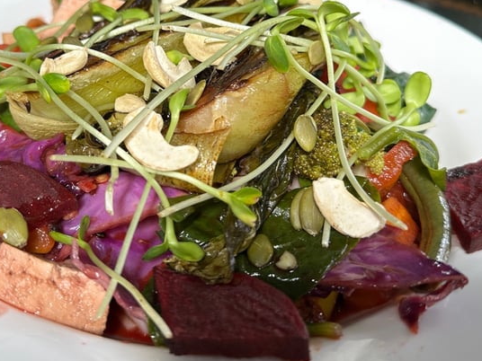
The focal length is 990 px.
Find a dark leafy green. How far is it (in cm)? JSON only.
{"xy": [300, 250], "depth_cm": 36.6}
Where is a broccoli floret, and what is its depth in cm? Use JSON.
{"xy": [328, 149], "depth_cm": 37.9}
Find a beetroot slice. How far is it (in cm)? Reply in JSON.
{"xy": [230, 317], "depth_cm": 33.7}
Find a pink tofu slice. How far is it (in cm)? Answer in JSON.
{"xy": [45, 288], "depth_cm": 35.3}
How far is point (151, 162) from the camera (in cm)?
36.3
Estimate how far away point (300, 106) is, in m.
0.396
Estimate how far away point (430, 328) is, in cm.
33.9
